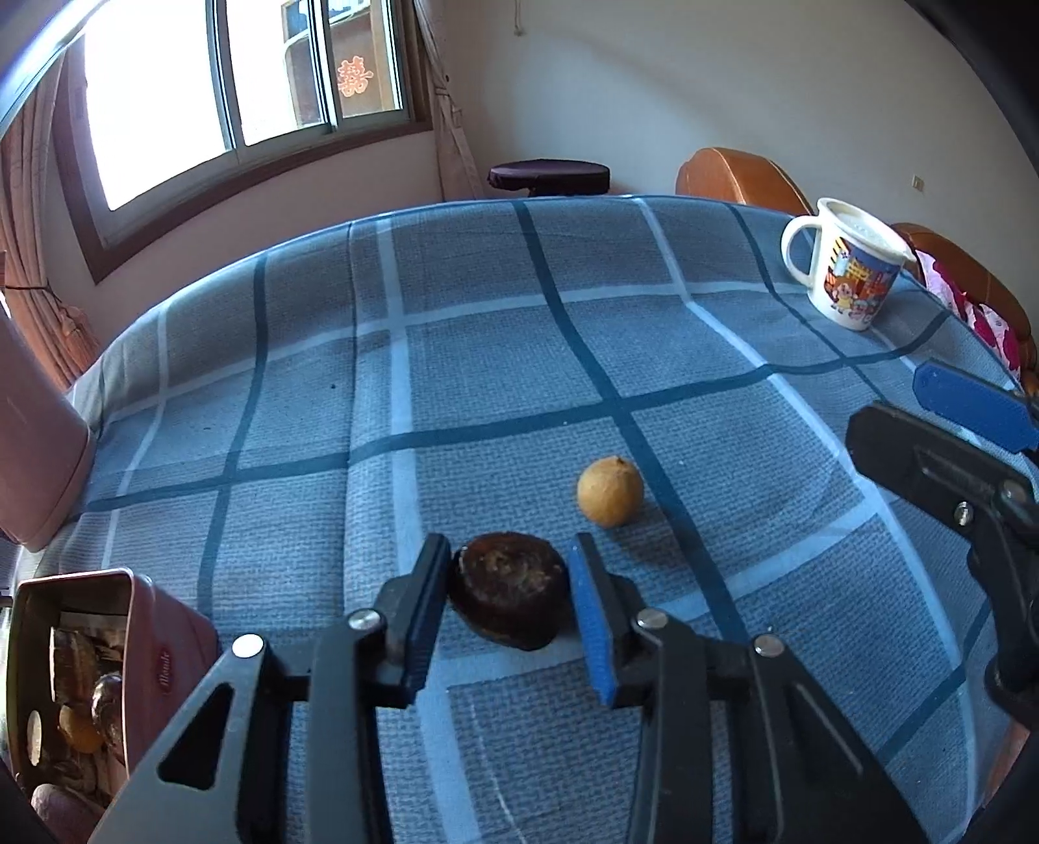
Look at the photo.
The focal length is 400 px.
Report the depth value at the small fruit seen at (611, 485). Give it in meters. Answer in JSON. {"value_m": 0.136}
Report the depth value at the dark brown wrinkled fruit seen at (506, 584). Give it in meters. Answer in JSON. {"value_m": 0.107}
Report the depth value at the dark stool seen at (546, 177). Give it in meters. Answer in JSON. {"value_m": 1.517}
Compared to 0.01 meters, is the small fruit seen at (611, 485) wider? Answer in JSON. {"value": true}
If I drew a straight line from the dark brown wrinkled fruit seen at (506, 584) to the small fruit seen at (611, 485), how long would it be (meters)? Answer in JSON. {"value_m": 0.054}
